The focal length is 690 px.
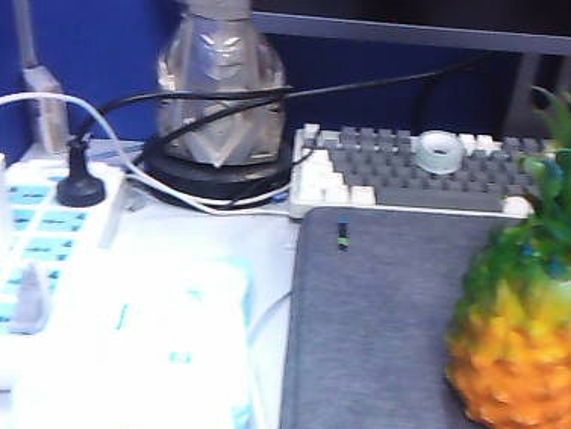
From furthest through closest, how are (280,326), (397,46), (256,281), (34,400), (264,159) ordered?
(397,46) > (264,159) > (256,281) > (280,326) > (34,400)

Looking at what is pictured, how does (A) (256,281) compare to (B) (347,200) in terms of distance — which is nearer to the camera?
(A) (256,281)

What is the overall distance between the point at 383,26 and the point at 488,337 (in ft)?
1.019

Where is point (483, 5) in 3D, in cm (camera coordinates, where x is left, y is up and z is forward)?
(-16.6, 17.5, 57.2)

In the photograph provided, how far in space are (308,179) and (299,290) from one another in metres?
0.162

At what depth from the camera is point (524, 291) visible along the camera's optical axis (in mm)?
346

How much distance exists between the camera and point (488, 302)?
363mm

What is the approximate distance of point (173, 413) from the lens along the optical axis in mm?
354

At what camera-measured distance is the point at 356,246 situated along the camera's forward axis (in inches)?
21.97

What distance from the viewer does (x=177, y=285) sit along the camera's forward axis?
45.8 centimetres

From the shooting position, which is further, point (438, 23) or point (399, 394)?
point (438, 23)

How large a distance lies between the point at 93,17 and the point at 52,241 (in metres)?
0.290

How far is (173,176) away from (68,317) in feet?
0.840

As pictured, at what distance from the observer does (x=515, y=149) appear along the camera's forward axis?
2.266 ft

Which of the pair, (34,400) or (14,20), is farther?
(14,20)

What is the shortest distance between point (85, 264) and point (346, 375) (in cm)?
18.7

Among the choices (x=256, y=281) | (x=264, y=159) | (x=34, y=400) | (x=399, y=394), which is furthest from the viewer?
(x=264, y=159)

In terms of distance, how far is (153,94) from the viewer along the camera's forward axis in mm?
589

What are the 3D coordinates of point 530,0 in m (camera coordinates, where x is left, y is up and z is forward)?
(-0.206, 0.179, 0.571)

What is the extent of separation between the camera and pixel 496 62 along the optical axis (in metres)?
0.728

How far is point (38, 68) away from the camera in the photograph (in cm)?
72.9

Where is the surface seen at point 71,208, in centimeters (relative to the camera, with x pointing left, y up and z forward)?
(17.0, 0.4, 57.3)

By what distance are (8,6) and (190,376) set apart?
0.466 metres
